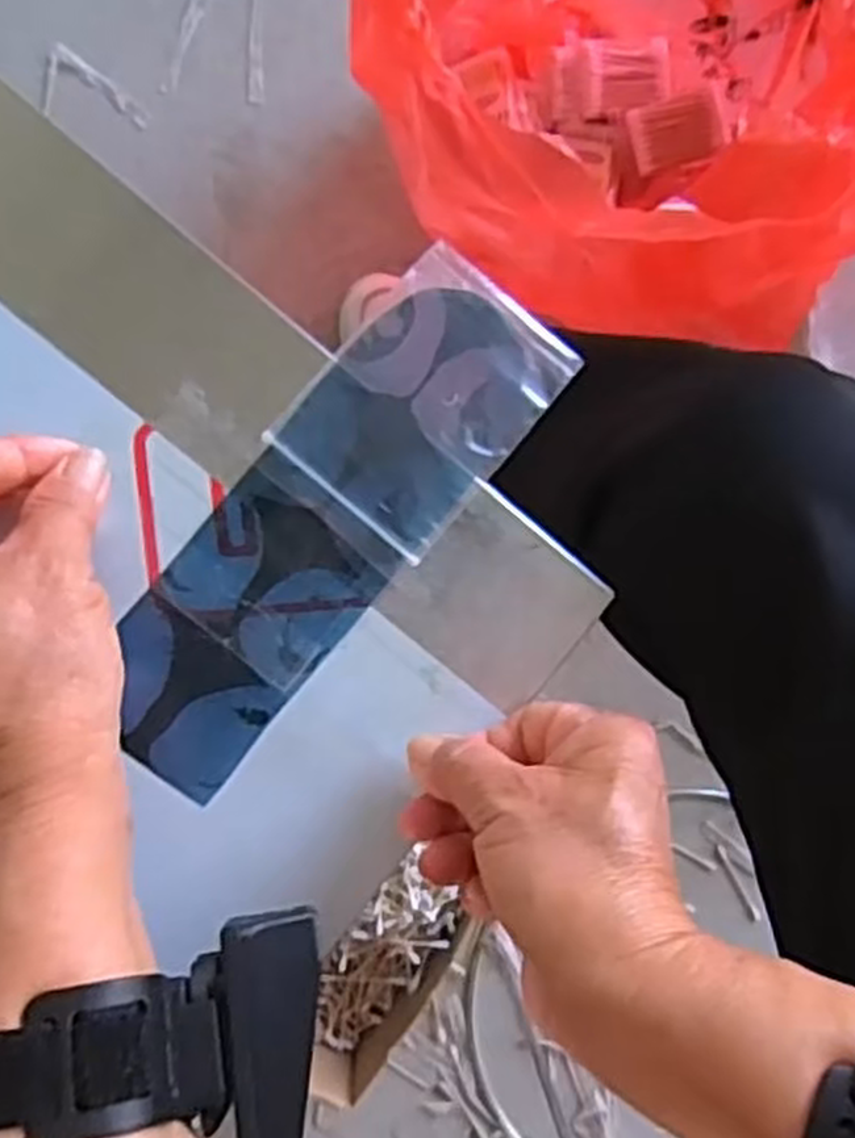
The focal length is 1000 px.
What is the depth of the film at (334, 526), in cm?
34.0
